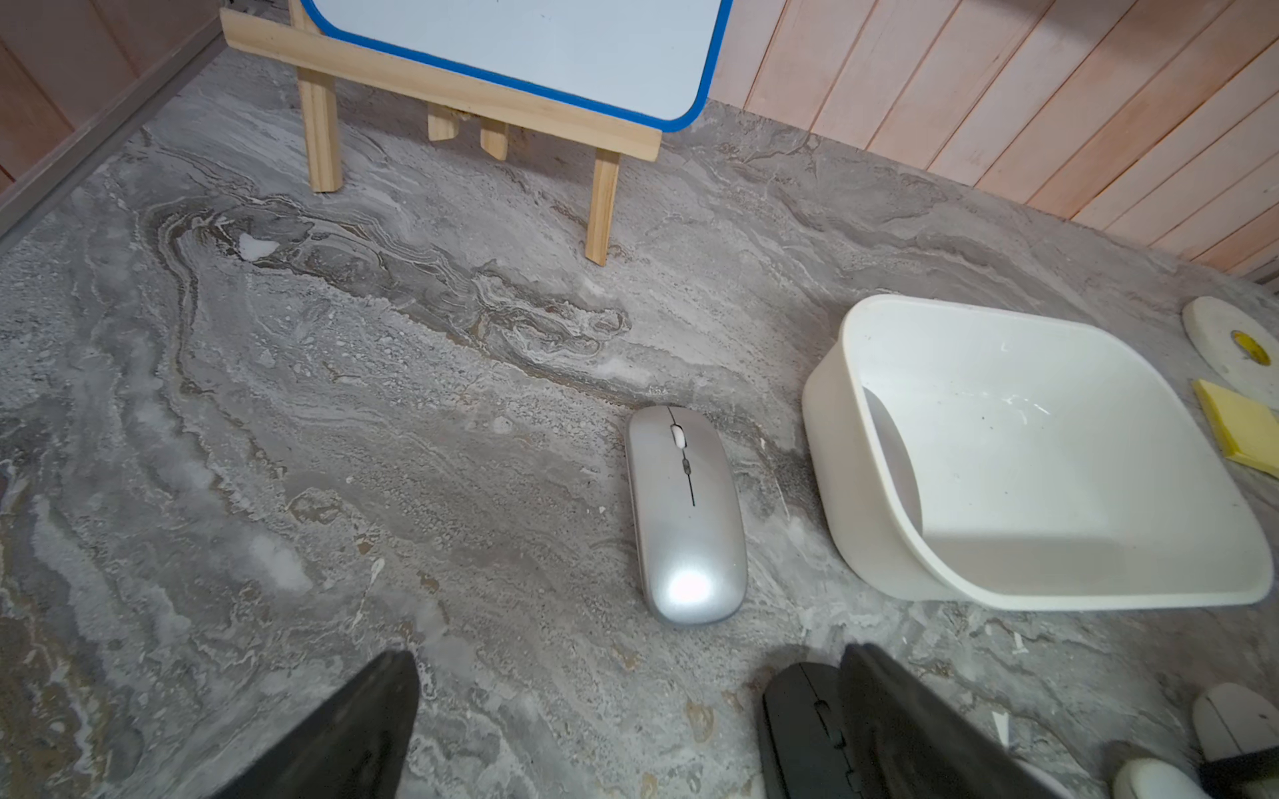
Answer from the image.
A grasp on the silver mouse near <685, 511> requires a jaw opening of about 5.5 cm.
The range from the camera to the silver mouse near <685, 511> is 22.0 cm.
